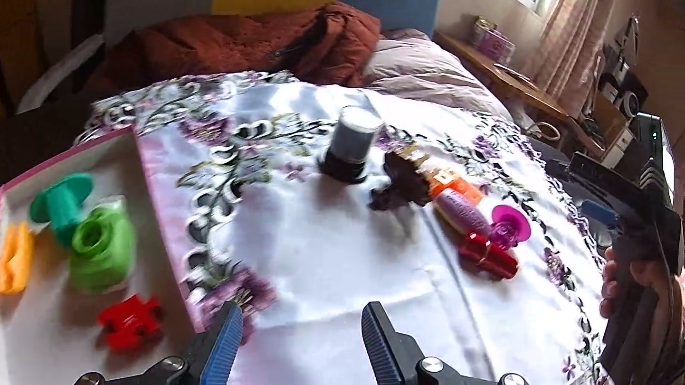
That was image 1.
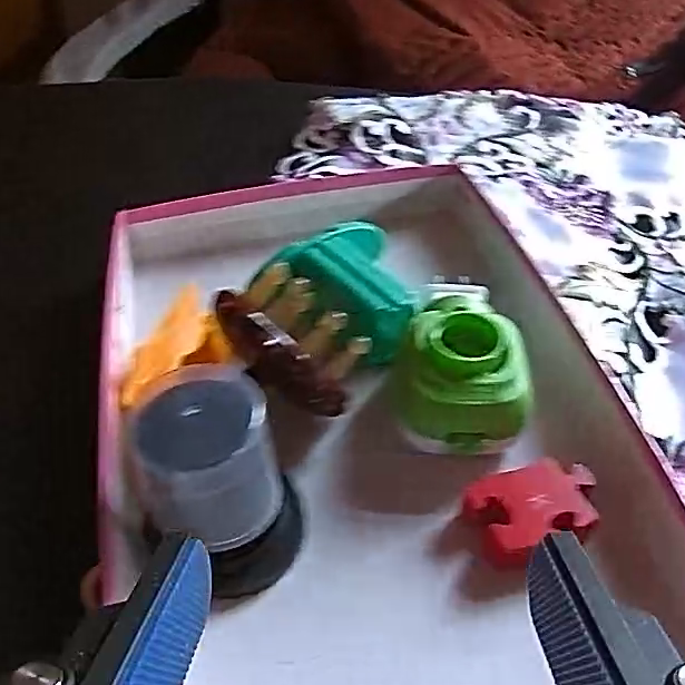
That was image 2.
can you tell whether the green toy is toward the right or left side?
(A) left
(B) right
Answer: B
